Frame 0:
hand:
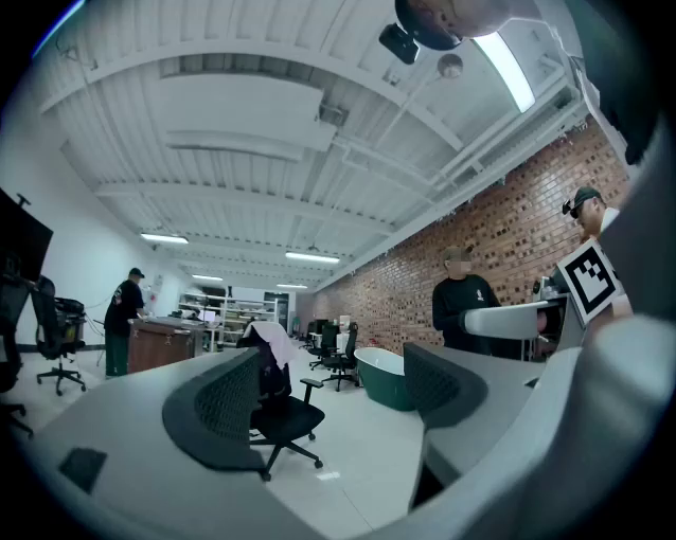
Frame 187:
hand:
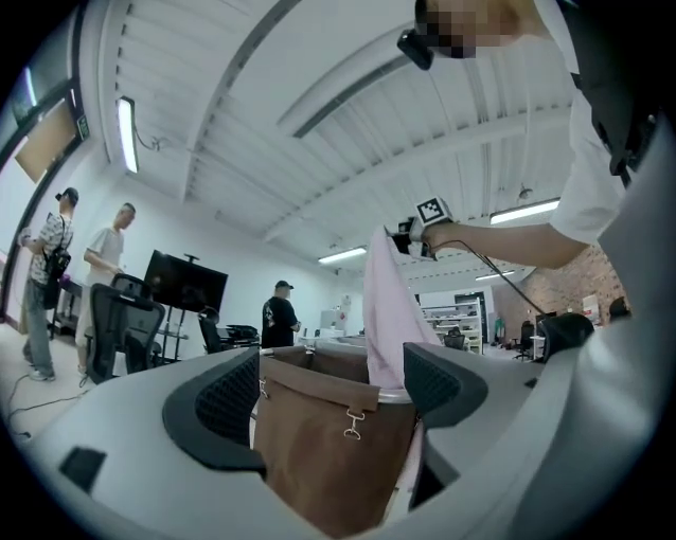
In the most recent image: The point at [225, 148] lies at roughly 144 centimetres from the camera.
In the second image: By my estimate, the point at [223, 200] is 235 centimetres from the camera.
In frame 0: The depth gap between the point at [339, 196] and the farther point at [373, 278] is 108 centimetres.
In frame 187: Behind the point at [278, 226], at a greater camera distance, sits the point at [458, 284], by 138 centimetres.
